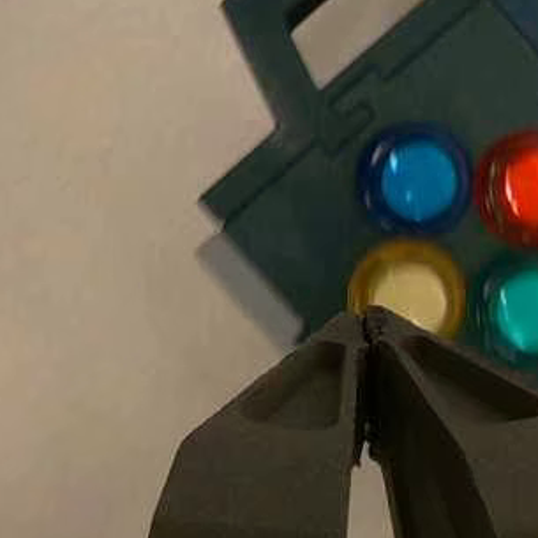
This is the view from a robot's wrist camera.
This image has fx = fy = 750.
measured depth of the blue button - 8.0in
grip width for the blue button - 1.2in
